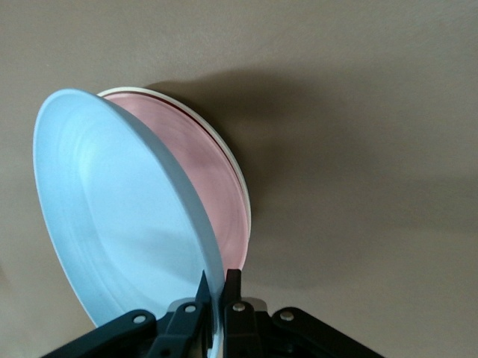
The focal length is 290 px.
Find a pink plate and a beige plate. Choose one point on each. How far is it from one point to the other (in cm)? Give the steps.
Pink plate: pixel (220, 190), depth: about 23.8 cm
Beige plate: pixel (240, 186), depth: about 23.1 cm
Offset in the image plane: about 1.7 cm
Depth offset = 23.8 - 23.1 = 0.7 cm
Straight-line distance = sqrt(offset in the image plane^2 + depth offset^2) = sqrt(1.7^2 + 0.7^2) = 1.8 cm
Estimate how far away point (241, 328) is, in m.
0.100
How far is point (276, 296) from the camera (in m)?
0.280
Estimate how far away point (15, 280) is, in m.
0.530
